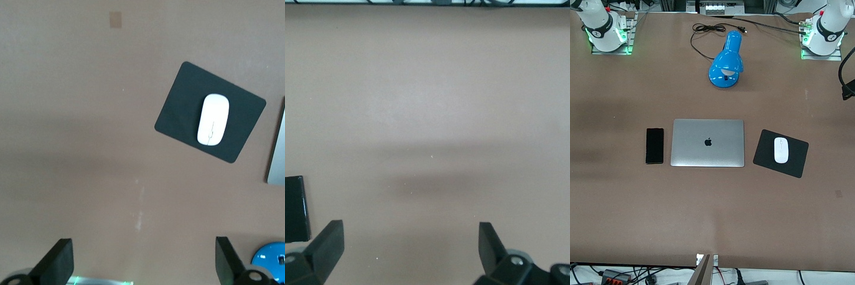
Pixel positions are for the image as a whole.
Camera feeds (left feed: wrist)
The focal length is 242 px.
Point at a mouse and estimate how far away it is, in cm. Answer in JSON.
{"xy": [213, 120], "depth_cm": 52.9}
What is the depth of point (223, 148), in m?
0.562
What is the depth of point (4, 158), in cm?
55.5
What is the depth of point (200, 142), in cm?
54.3
